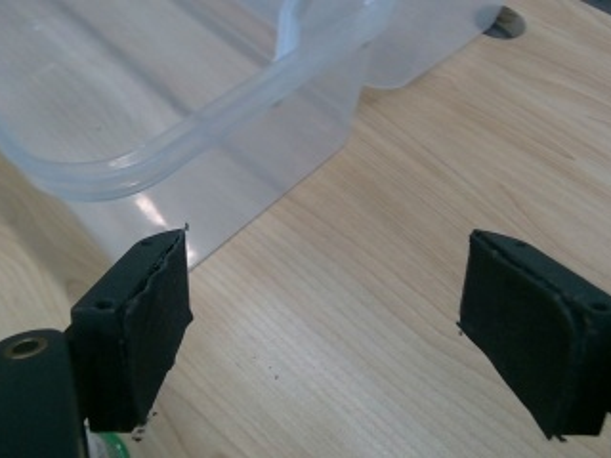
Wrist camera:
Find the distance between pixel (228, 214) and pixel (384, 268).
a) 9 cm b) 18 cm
a)

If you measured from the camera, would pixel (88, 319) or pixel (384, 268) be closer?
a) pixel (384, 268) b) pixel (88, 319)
b)

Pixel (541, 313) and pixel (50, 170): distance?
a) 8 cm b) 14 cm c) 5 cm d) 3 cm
b)

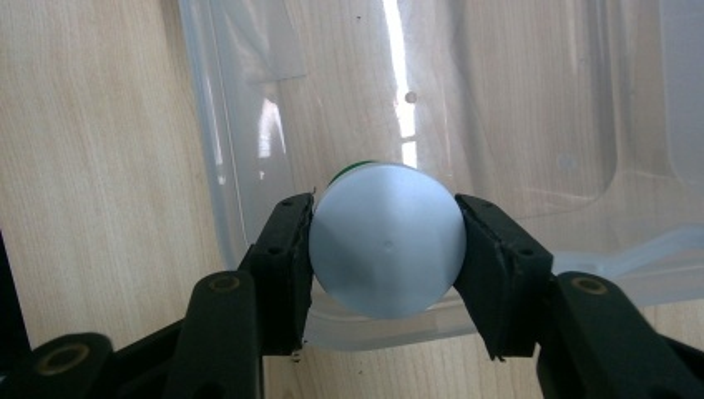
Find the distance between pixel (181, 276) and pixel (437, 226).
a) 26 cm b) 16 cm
b)

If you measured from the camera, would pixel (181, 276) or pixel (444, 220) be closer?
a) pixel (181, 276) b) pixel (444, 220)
b)

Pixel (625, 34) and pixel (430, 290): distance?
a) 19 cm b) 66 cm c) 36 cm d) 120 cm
a)

